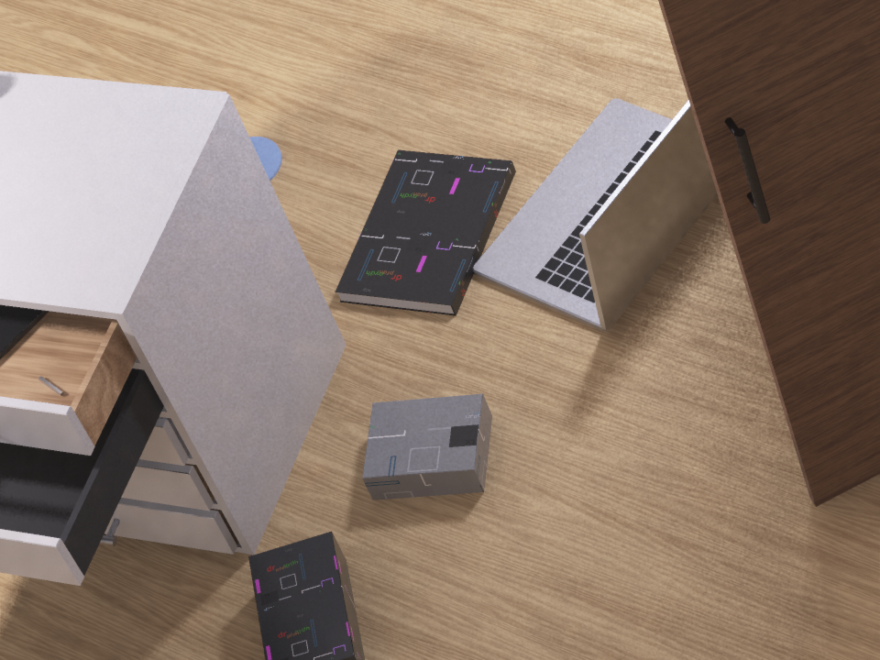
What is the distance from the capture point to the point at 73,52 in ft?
14.635

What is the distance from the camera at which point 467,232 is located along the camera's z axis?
4.031 metres

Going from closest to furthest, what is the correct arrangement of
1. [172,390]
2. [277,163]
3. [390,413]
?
[172,390] < [390,413] < [277,163]

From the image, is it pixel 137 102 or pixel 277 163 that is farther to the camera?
pixel 277 163

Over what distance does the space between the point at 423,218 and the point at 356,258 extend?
10.0cm

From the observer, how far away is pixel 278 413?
3.847 m

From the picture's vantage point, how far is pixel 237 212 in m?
3.695

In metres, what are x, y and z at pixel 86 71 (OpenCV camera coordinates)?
(-0.488, -0.356, 4.430)

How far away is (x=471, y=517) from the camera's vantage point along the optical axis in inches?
148.80

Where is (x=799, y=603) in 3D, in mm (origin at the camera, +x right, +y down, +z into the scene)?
(402, 306, 3584)

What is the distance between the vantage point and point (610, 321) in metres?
3.889

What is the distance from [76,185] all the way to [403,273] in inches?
21.51

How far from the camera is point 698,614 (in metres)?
3.611

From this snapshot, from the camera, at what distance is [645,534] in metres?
3.698

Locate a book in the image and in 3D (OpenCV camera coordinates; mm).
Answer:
(426, 232), at (-17, -123, 4049)

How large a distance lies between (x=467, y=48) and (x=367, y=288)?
42.5 cm

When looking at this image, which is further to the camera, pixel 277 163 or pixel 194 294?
pixel 277 163

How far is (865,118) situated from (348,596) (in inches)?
34.87
